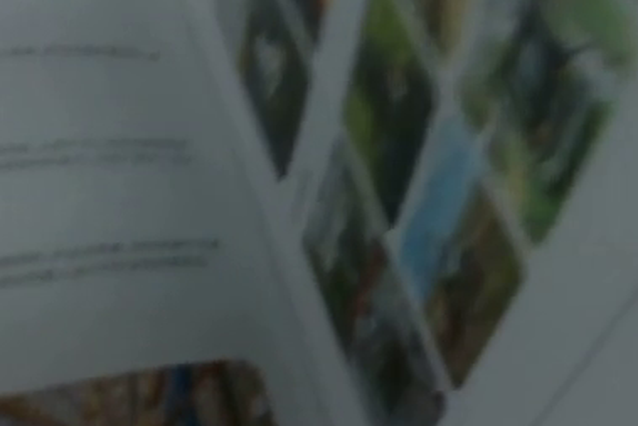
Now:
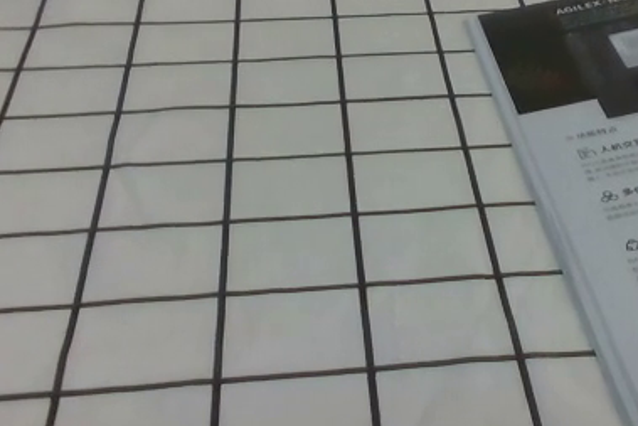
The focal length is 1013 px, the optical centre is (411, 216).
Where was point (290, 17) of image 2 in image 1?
out of view
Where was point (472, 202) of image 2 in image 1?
out of view
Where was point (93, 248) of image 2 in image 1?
out of view
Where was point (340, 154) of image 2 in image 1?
out of view
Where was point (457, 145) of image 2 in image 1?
out of view
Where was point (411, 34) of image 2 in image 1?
out of view
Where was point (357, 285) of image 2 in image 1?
out of view
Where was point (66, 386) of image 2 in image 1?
out of view
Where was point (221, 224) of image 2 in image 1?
out of view
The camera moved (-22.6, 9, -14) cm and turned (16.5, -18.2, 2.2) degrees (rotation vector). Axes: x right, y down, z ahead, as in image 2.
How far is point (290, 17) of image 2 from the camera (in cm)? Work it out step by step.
In image 1: out of view, so can't triangulate
Estimated depth ≈ 50.7 cm
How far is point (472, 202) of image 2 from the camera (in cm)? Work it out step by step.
In image 1: out of view, so can't triangulate
Estimated depth ≈ 39.5 cm
